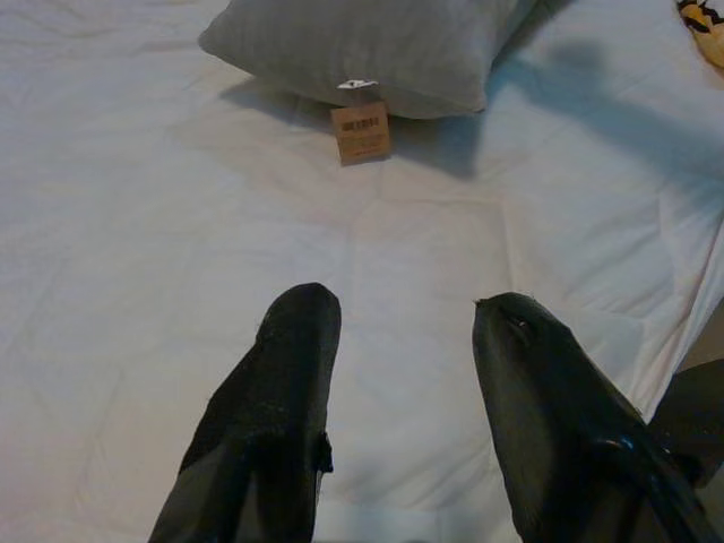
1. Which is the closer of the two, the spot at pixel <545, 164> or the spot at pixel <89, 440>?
spot at pixel <89, 440>
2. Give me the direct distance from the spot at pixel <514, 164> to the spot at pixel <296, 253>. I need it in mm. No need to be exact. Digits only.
182
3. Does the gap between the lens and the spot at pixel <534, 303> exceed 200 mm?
No
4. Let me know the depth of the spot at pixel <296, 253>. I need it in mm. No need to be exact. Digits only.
332
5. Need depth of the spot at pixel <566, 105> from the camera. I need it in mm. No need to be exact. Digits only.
393
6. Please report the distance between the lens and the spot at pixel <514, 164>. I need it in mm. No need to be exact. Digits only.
359
